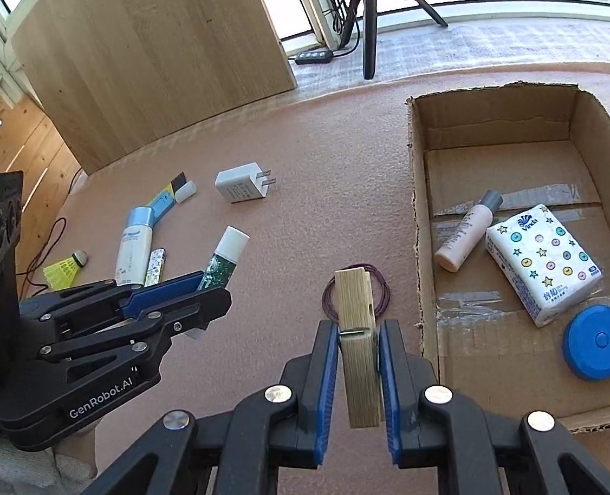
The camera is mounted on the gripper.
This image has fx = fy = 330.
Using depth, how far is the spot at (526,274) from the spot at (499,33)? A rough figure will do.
43 cm
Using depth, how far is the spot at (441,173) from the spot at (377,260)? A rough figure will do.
10 cm
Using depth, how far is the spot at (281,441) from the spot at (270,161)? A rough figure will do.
35 cm
